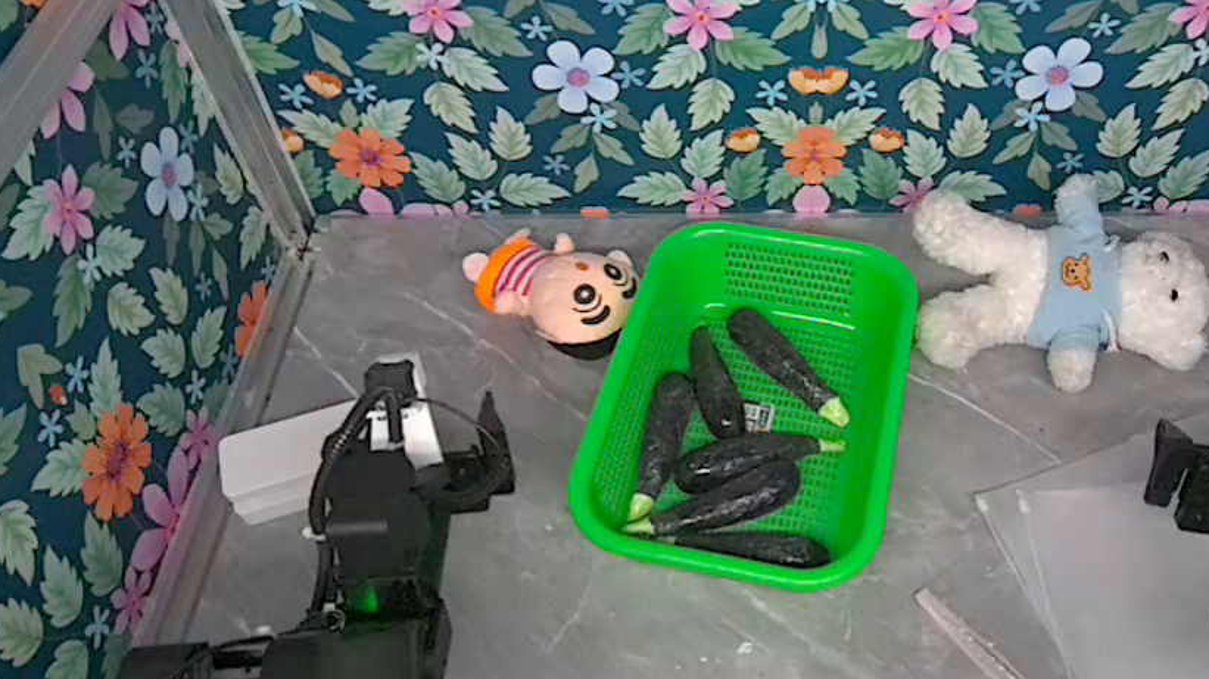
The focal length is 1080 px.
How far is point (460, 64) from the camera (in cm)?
110.4
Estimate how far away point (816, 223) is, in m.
1.228
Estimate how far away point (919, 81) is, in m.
1.129
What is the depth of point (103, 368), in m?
0.937
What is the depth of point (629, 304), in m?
1.050
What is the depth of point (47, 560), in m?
0.863
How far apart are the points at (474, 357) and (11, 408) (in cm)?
39.8
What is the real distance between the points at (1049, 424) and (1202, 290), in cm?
20.5
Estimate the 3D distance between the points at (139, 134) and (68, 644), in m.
0.447
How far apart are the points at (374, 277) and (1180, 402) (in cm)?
85.5
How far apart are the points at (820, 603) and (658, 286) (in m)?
0.340
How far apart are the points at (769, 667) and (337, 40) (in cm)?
73.6
